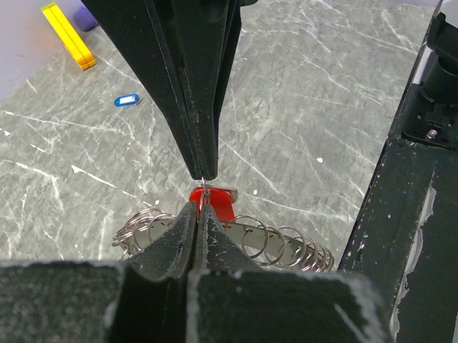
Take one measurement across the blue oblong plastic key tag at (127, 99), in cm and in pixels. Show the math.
Real span ≈ 4.9 cm
Edge pixels: (115, 101), (140, 98)
Span in pixels = √((140 - 115)² + (101 - 98)²) = 25 px
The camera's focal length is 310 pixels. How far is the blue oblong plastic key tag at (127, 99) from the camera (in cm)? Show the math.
Distance = focal length × real span / span in pixels = 310 × 4.9 / 25 = 60.8 cm
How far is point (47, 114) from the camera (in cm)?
59.5
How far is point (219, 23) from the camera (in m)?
0.09
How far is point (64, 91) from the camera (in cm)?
62.7
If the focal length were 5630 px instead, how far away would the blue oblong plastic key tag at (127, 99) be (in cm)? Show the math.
Distance = focal length × real span / span in pixels = 5630 × 4.9 / 25 = 1103.5 cm
